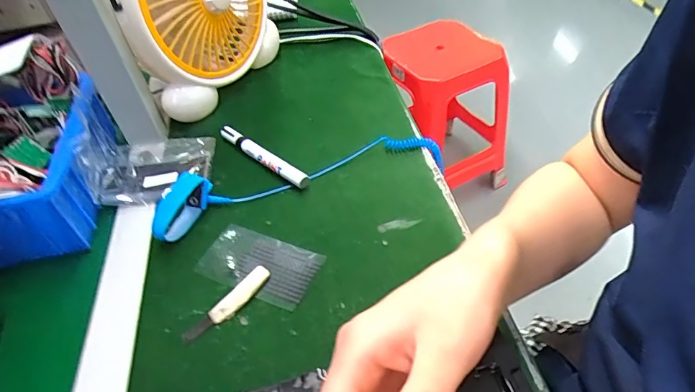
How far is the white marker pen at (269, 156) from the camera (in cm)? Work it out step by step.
Edge pixels: (220, 129), (308, 185)
Real size parallel to the image plane ≈ 11.8 cm
Apparent size = √((308 - 220)² + (185 - 129)²) = 104 px
Focal length ≈ 430 px
Distance from the camera = focal length · real size / apparent size = 430 · 11.8 / 104 = 48.8 cm
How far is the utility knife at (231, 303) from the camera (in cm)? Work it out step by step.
Edge pixels: (189, 341), (267, 268)
Real size parallel to the image plane ≈ 8.9 cm
Apparent size = √((267 - 189)² + (341 - 268)²) = 107 px
Distance from the camera = focal length · real size / apparent size = 430 · 8.9 / 107 = 35.8 cm
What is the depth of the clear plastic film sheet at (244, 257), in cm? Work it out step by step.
Edge pixels: (210, 246), (309, 285)
Real size parallel to the image plane ≈ 9.7 cm
Apparent size = √((309 - 210)² + (285 - 246)²) = 106 px
Distance from the camera = focal length · real size / apparent size = 430 · 9.7 / 106 = 39.3 cm
